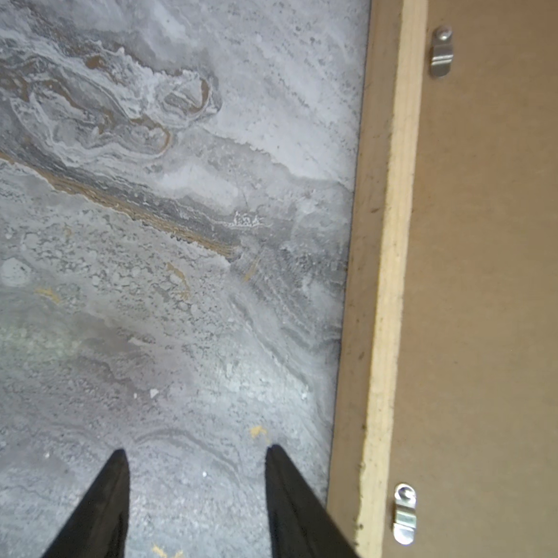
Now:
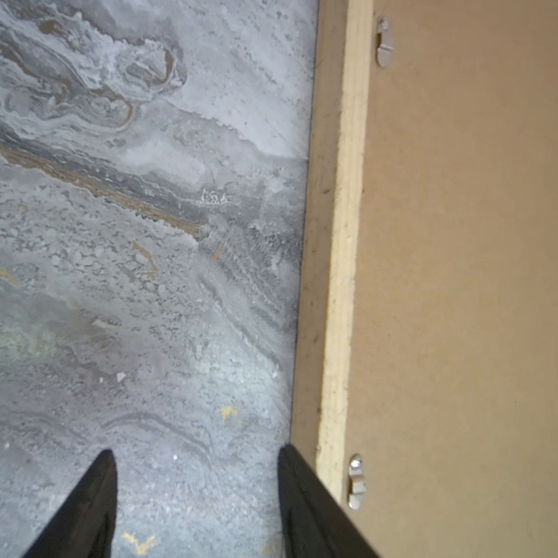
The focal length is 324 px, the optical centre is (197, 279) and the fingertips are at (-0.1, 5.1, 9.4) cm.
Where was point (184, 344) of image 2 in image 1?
[215, 362]
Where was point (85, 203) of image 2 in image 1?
[123, 226]
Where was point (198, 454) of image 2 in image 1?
[227, 472]
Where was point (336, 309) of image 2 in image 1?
[383, 327]
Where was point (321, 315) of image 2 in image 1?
[367, 332]
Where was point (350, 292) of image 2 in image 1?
[397, 311]
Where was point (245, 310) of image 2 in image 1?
[275, 330]
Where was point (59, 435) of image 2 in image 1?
[94, 448]
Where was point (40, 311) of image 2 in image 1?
[80, 329]
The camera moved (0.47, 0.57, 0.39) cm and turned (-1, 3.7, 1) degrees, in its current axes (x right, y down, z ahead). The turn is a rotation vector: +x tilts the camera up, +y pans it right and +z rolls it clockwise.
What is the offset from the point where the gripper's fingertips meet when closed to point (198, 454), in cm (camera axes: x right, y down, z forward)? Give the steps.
Same point in image 1: (227, 472)
Lens distortion: small
Without the rotation = (227, 472) rotated by (1, -3.7, -1) degrees = (209, 463)
Shift in x = 209 - 198 = 11 px
Pixels from centre = 209 - 197 = 12 px
Depth = (focal length · move right - pixels from centre · move ahead) / shift = (324 · 0.47 - 12 · 0.39) / 11 = (152.28 - 4.68) / 11 = 147.6 / 11 = 13.4 cm
Right of the camera ≈ 0.1 cm
Down from the camera ≈ 6.8 cm
From the fingertips = (right, down, depth) - fingertips = (0.1, 6.8, 13.4) - (-0.1, 5.1, 9.4) = (0.2, 1.7, 4.0) cm
If I closed now, would that point be between the fingertips? no
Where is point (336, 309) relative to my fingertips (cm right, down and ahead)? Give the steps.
Same point in image 1: (383, 327)
Lens distortion: small, but non-square pixels can throw off triangulation
Depth by eye ≈ 14.2 cm
Right of the camera = (x - centre x) · depth / focal length = (336 - 197) · 14.2 / 324 = 6.1 cm
Down from the camera = (y - centre y) · depth / focal length = (309 - 279) · 14.2 / 324 = 1.3 cm
From the fingertips = (right, down, depth) - fingertips = (6.1, 1.3, 14.2) - (-0.1, 5.1, 9.4) = (6.2, -3.8, 4.8) cm
If I closed now, would that point be between the fingertips? no
